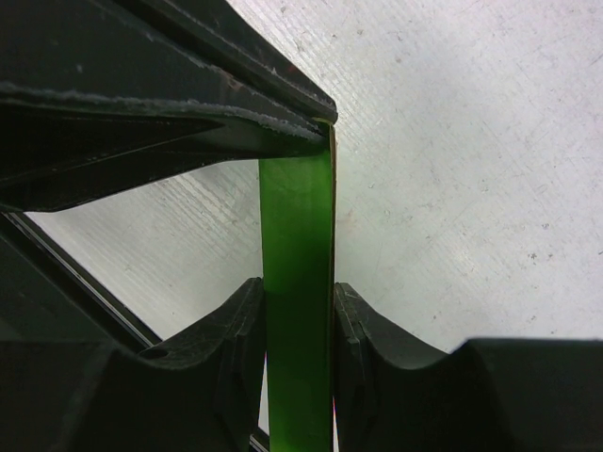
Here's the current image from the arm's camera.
**Give me the range from the camera to the spot at pixel (455, 135). In millimetres, please. Just the number.**
195

**ok so the spot at pixel (240, 192) and the spot at pixel (263, 76), which one is further away from the camera in this shot**
spot at pixel (240, 192)

**Estimate the true distance between the spot at pixel (263, 76) and the spot at pixel (240, 192). In millimetres, please. Just the number.**
124

